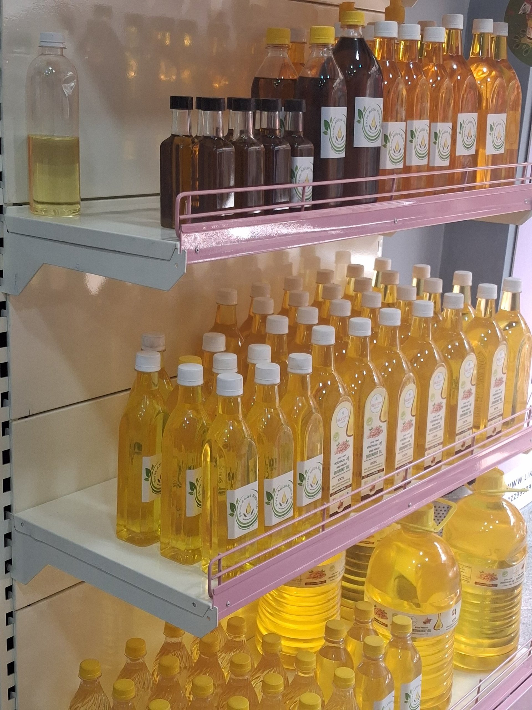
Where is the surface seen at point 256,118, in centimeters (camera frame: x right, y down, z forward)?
(-1, -36, 123)

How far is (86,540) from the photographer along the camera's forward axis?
1.25m

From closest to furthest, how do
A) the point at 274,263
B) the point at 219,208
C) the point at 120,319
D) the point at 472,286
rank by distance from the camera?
the point at 219,208 → the point at 120,319 → the point at 274,263 → the point at 472,286

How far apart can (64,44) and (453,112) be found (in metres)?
0.75

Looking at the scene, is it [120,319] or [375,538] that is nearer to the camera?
[120,319]

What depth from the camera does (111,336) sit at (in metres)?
1.40

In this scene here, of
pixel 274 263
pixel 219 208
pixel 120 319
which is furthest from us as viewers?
pixel 274 263

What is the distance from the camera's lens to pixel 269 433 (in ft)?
3.88

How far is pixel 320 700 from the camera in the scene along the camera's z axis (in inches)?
51.1

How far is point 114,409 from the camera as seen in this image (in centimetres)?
143

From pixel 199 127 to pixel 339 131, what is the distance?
239 mm

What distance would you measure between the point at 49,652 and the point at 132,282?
0.72 m

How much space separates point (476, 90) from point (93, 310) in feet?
2.73

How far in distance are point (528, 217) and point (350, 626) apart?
0.93 metres

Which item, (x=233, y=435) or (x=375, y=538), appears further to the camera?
(x=375, y=538)

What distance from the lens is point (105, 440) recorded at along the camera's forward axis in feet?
4.69

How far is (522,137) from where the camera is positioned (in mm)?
2582

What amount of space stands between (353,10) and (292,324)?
1.87 feet

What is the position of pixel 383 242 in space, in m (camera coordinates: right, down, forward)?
(0.34, -0.33, 2.37)

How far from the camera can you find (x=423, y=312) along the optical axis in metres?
1.53

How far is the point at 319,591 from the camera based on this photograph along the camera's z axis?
1.67 metres

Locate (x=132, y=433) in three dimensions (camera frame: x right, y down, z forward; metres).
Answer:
(-0.20, 0.12, 1.25)

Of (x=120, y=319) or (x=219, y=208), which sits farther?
(x=120, y=319)
